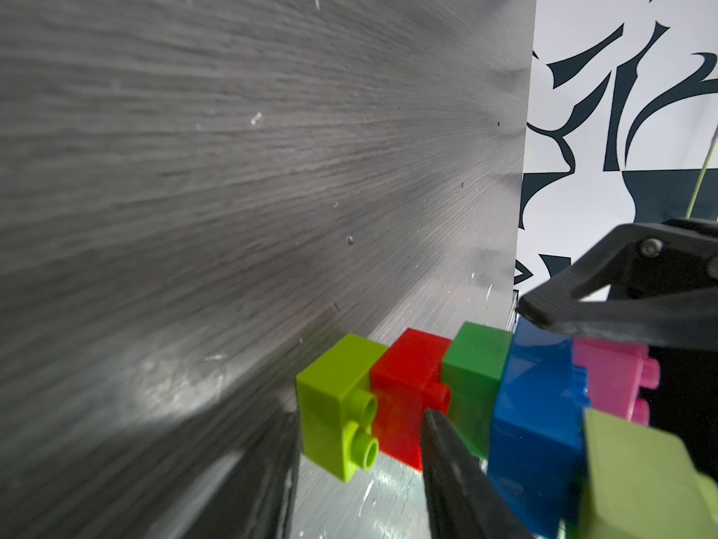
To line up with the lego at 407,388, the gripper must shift right.
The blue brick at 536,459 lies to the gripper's right.
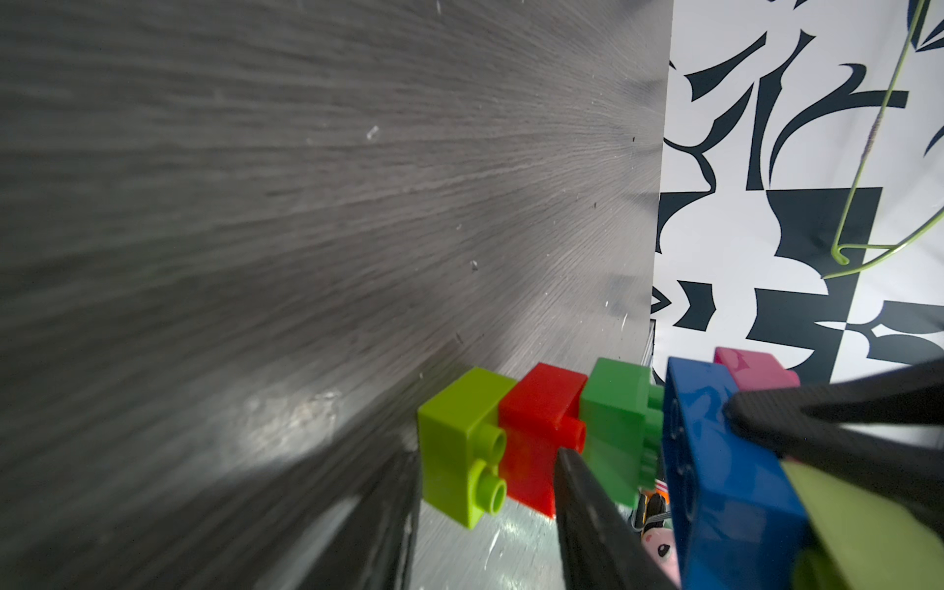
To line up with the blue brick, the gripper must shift right.
